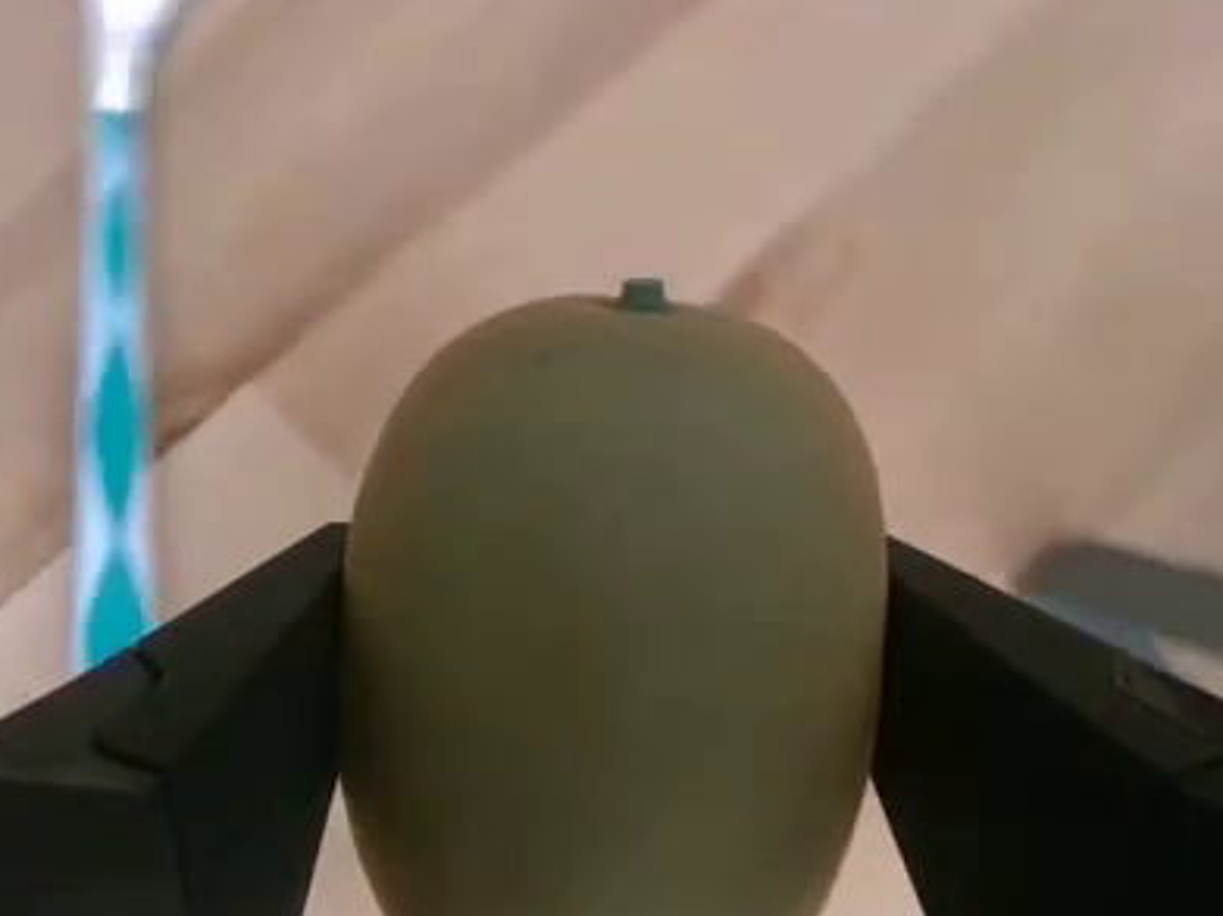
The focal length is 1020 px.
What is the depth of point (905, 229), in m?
0.19
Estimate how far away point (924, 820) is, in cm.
8.5
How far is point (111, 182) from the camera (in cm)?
16.3
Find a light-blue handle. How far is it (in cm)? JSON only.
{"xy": [114, 398], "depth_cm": 16.5}
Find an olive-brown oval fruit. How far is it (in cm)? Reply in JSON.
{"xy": [624, 583], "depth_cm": 7.7}
